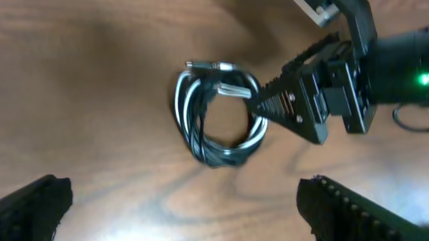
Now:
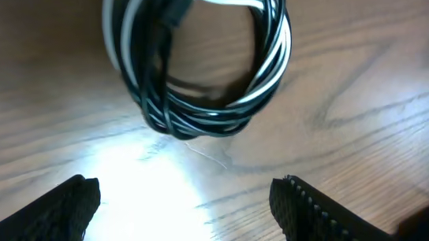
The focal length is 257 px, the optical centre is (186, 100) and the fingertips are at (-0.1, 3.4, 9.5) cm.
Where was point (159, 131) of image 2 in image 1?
[198, 159]
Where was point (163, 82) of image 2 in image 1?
[201, 133]
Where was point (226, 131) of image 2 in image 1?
[235, 164]
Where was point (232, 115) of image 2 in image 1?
[237, 155]
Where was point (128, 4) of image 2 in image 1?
[187, 92]
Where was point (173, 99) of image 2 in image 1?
[206, 142]
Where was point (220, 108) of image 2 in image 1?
[230, 150]
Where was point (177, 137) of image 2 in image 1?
[207, 164]
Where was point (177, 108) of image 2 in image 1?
[209, 146]
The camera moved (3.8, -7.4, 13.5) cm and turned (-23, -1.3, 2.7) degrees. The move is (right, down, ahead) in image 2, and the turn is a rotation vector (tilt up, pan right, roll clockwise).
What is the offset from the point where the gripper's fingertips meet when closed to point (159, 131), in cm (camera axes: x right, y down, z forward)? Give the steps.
Match in image 1: (198, 159)
Lens distortion: small
With the camera's turn undone = (198, 159) rotated by (23, 1.3, -2.7) degrees = (204, 54)
Parallax in y = 54 - 131 = -77 px
Pixels from centre = 54 - 100 = -46 px
Depth = (focal length * move down - pixels from centre * move ahead) / parallax = (257 * (-7.4) - (-46) * 13.5) / (-77) = (-1901.8 - (-621)) / (-77) = -1280.8 / (-77) = 16.6 cm
Right of the camera = (x - centre x) * depth / focal length = (159 - 186) * 16.6 / 257 = -1.7 cm
Down from the camera = (y - centre y) * depth / focal length = (131 - 100) * 16.6 / 257 = 2.0 cm
Offset = (right, down, depth) - fingertips = (-1.7, 2.0, 16.6) - (-0.1, 3.4, 9.5) = (-1.6, -1.4, 7.1) cm
Would the fingertips close on that exact spot? no
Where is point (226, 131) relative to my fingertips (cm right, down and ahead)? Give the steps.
Match in image 1: (235, 164)
Lens distortion: small
With the camera's turn undone = (235, 164) rotated by (23, 1.3, -2.7) degrees = (241, 57)
Parallax in y = 57 - 131 = -74 px
Pixels from centre = 57 - 100 = -43 px
Depth = (focal length * move down - pixels from centre * move ahead) / parallax = (257 * (-7.4) - (-43) * 13.5) / (-74) = (-1901.8 - (-580.5)) / (-74) = -1321.3 / (-74) = 17.9 cm
Right of the camera = (x - centre x) * depth / focal length = (226 - 186) * 17.9 / 257 = 2.8 cm
Down from the camera = (y - centre y) * depth / focal length = (131 - 100) * 17.9 / 257 = 2.2 cm
Offset = (right, down, depth) - fingertips = (2.8, 2.2, 17.9) - (-0.1, 3.4, 9.5) = (2.9, -1.2, 8.4) cm
Would the fingertips close on that exact spot? no
